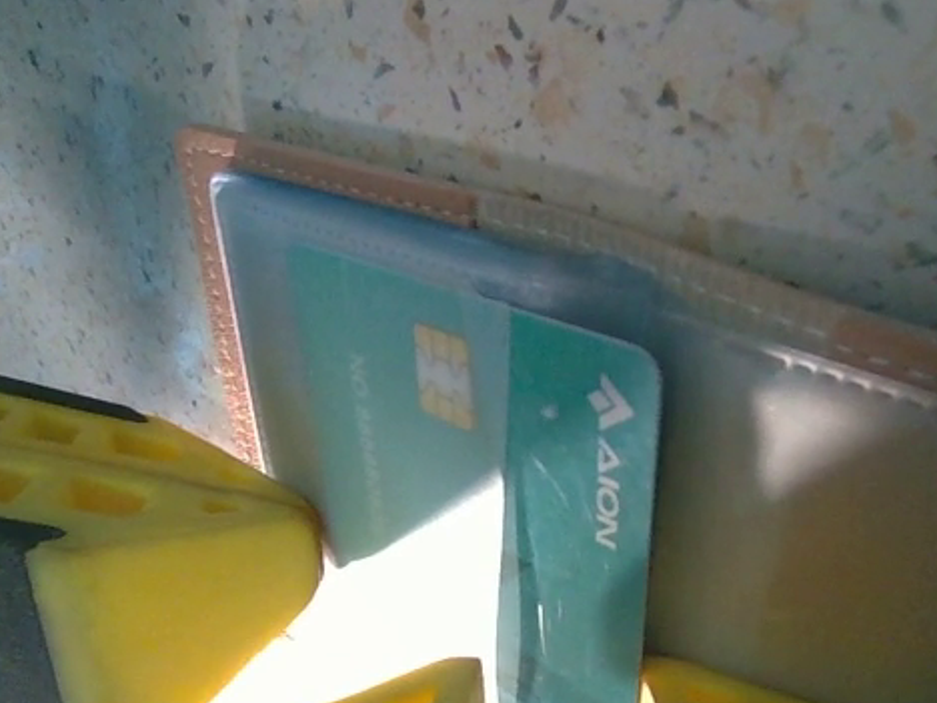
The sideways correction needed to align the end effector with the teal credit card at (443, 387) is 1.2 cm to the left.
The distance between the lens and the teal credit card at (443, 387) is 8.5 cm.
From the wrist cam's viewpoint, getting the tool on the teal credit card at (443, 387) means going up.
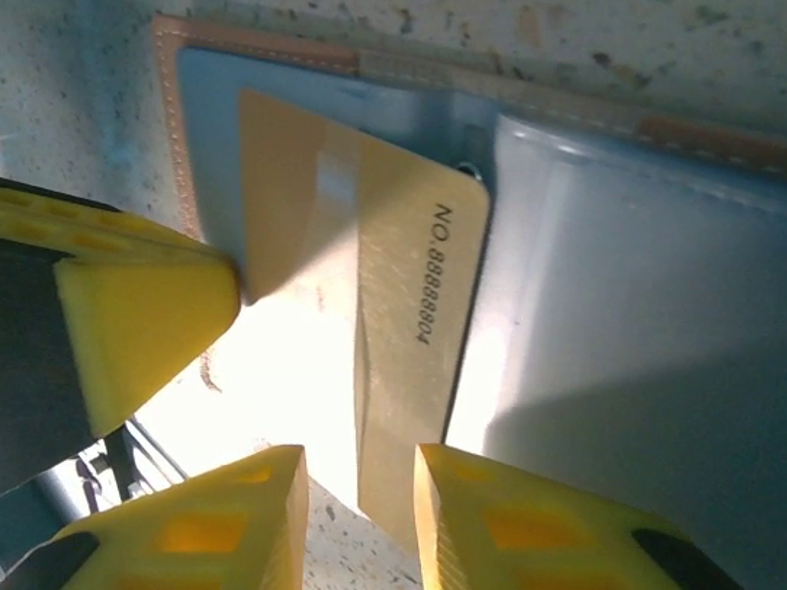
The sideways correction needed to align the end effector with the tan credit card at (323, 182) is 0.7 cm to the left.
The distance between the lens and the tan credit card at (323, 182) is 10.3 cm.
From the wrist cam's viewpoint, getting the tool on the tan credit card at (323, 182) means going up.
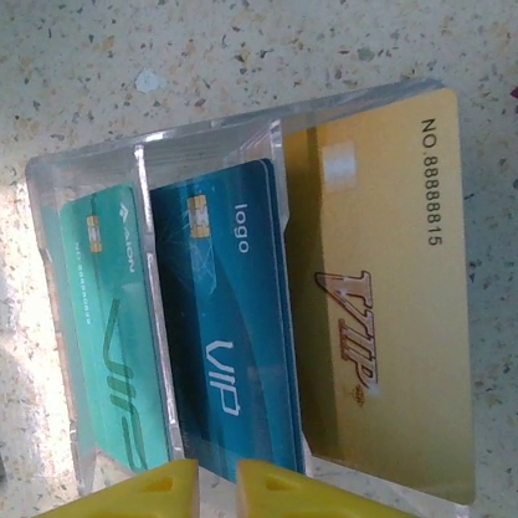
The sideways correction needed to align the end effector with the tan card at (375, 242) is 3.5 cm to the right.
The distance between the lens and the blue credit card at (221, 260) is 12.3 cm.
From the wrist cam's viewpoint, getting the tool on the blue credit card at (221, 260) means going up.
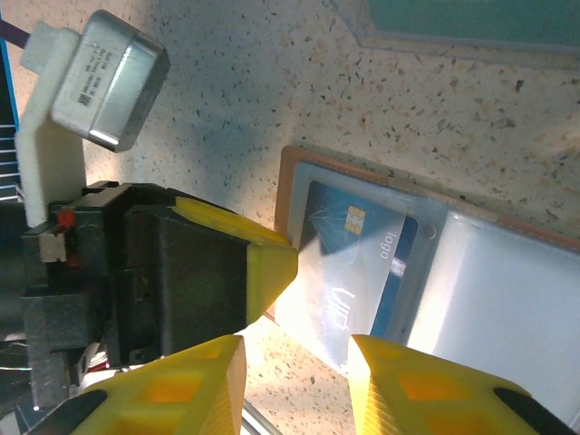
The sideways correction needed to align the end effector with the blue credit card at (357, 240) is 2.7 cm to the right.
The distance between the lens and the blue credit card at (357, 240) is 15.4 cm.
